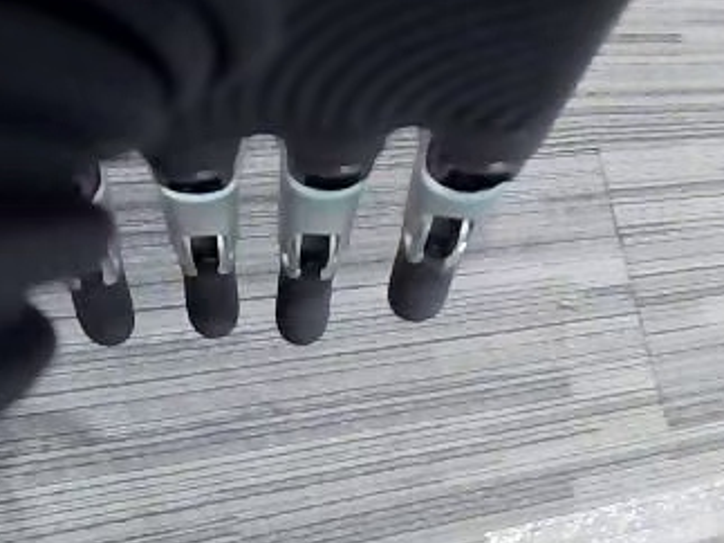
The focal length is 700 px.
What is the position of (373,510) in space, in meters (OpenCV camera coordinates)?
(0.012, 0.201, 0.589)

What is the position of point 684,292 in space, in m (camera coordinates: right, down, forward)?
(0.317, 0.029, 0.803)

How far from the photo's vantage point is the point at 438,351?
0.67m

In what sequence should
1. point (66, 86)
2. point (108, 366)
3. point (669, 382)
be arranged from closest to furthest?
point (66, 86) < point (108, 366) < point (669, 382)

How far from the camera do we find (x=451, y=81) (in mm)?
82

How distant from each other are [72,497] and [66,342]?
122mm

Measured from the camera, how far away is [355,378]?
624 mm

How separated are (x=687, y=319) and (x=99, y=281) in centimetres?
72.3

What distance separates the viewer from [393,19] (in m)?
0.07

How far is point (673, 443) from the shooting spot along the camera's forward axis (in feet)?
2.41

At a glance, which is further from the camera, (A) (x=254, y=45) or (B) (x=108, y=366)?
(B) (x=108, y=366)

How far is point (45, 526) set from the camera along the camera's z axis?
46.9 centimetres

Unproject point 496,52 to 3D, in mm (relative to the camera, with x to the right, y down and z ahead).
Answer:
(12, -21, 79)

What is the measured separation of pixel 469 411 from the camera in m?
0.66

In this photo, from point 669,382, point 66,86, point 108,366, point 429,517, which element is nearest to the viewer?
point 66,86

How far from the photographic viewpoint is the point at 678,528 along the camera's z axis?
704 millimetres

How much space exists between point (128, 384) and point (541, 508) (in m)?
0.38

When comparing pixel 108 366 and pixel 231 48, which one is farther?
pixel 108 366

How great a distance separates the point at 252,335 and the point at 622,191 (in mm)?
429

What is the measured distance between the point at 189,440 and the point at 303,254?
0.42m

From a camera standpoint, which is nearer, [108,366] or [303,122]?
[303,122]

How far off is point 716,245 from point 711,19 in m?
0.27

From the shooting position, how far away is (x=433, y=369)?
66.0 cm
